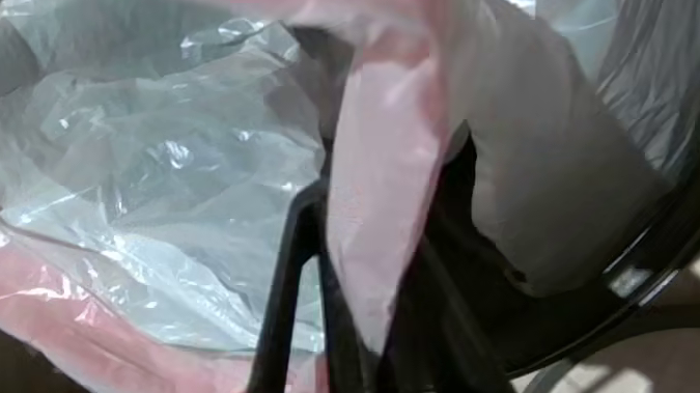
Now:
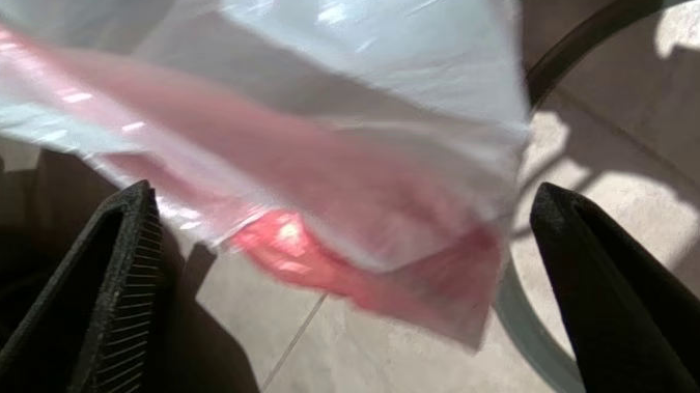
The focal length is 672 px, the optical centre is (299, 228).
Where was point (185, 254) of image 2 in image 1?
out of view
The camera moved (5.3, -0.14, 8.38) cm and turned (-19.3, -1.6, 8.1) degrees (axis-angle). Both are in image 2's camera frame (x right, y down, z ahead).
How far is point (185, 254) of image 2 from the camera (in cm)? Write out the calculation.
In image 1: out of view, so can't triangulate
Depth by eye ≈ 54.7 cm
